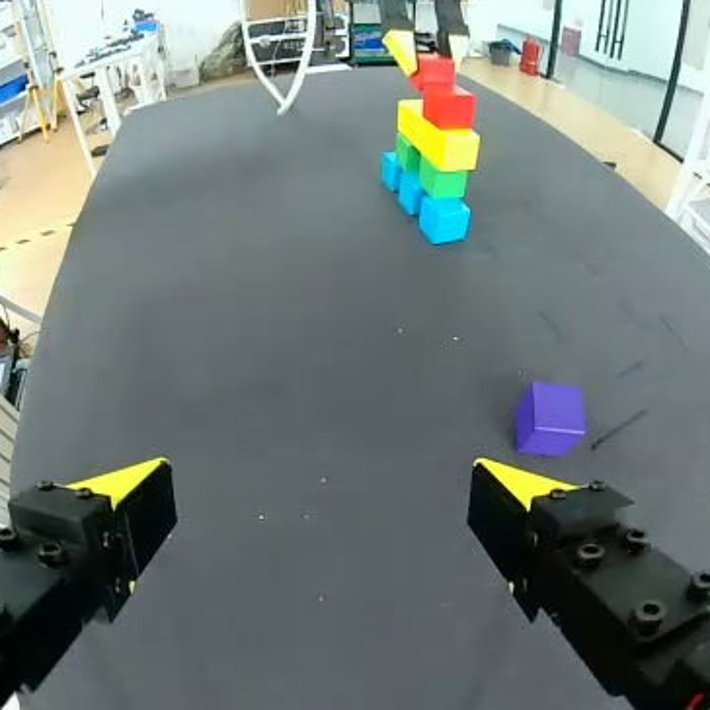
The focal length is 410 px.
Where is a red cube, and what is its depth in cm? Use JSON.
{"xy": [447, 106], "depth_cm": 27.1}
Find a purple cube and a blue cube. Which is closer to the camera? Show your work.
Purple cube: at (551, 422), depth ≈ 18.3 cm
Blue cube: at (443, 217), depth ≈ 31.4 cm
Depths: 18.3 < 31.4
Closer: purple cube
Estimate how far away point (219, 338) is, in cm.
27.0
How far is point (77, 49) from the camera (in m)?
2.629
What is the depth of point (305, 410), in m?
0.231
